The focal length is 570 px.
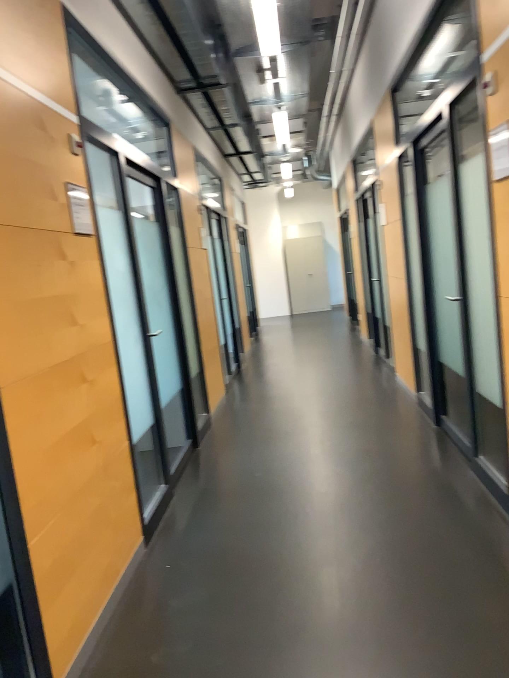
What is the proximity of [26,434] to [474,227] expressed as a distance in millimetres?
2288

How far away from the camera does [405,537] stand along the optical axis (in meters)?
2.64

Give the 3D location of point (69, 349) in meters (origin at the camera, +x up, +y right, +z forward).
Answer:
(-0.05, -0.73, 2.21)

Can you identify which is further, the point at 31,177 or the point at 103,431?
the point at 103,431

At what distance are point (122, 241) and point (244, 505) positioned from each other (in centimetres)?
165

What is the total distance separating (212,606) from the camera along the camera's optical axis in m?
2.28

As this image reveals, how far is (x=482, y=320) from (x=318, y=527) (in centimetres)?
133

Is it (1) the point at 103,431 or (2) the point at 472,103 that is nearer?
(1) the point at 103,431

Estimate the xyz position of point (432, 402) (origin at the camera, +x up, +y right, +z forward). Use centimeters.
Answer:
(-49, 131, 421)

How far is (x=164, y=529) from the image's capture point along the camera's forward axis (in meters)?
3.03

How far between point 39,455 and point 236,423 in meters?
3.07

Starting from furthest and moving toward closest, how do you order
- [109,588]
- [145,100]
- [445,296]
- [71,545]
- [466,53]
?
[145,100] → [445,296] → [466,53] → [109,588] → [71,545]

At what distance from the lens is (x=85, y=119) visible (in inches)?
106

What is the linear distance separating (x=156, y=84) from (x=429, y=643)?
12.9 ft

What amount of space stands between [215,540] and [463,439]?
161 cm

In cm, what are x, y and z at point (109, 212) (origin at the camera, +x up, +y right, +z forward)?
(67, -78, 302)

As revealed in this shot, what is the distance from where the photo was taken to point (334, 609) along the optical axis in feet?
7.13

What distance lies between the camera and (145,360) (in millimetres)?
3346

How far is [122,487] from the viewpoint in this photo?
2637 mm

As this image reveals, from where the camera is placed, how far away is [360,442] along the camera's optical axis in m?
4.03

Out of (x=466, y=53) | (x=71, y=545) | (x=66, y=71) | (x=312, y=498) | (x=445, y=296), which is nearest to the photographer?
(x=71, y=545)

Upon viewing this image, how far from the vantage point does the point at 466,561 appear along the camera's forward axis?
2393 millimetres

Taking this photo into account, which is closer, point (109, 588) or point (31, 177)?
point (31, 177)
